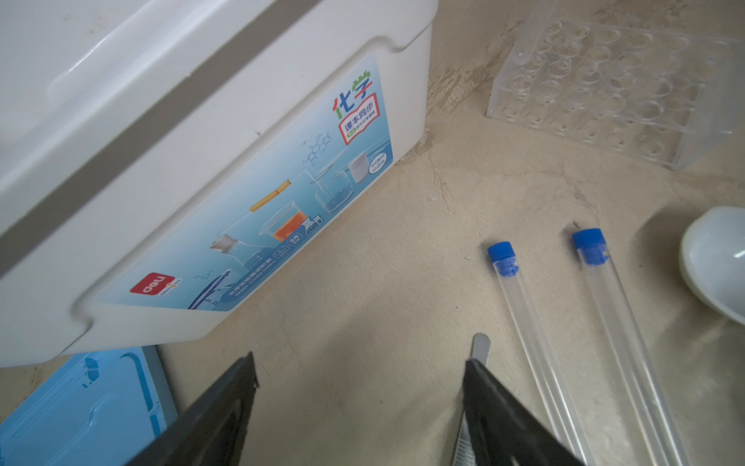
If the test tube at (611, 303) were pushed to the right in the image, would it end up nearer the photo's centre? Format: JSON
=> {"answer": "no"}
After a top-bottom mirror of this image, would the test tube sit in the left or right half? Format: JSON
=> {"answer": "right"}
